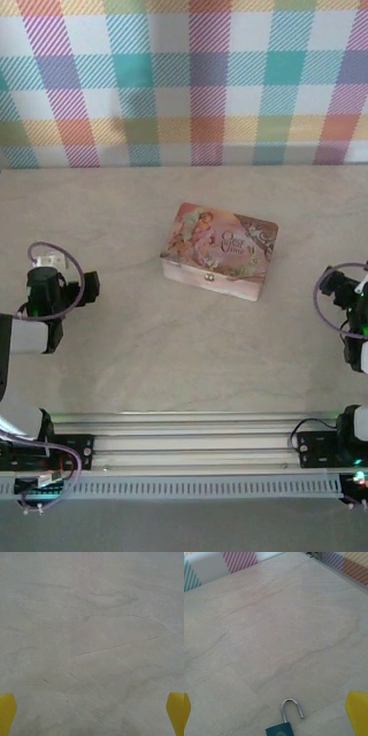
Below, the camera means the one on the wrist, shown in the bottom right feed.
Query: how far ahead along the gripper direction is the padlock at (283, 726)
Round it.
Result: 3 centimeters
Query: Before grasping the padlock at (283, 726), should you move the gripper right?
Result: yes
